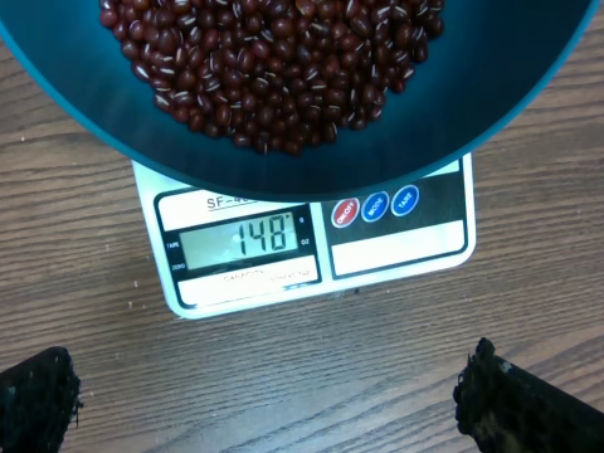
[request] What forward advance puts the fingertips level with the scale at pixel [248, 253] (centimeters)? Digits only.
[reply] 9
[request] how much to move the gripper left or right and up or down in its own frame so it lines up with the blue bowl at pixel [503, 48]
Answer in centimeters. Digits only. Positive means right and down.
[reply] (7, -7)
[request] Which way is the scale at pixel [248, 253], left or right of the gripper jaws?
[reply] left
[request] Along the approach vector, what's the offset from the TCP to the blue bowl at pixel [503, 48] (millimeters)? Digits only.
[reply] 65
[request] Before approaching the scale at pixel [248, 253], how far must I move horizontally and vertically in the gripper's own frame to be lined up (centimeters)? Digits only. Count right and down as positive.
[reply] (-1, 2)
